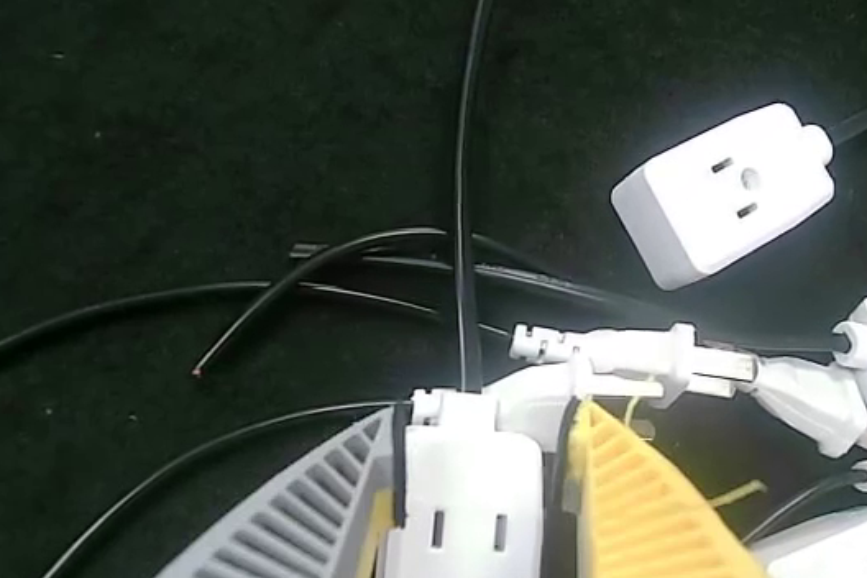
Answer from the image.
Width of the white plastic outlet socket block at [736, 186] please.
Edge to edge, the white plastic outlet socket block at [736, 186] spans 2.9 cm.
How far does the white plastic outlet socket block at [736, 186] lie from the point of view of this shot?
The white plastic outlet socket block at [736, 186] is at a depth of 17.4 cm.
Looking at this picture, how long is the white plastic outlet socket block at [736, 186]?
From one end to the other, the white plastic outlet socket block at [736, 186] is roughly 5.6 cm.
